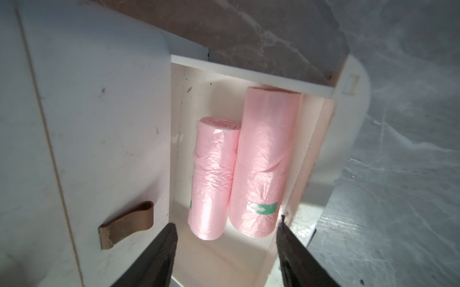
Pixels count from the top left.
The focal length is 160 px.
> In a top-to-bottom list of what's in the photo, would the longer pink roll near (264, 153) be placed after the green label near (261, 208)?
no
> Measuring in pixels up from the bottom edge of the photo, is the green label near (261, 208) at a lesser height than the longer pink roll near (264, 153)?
yes
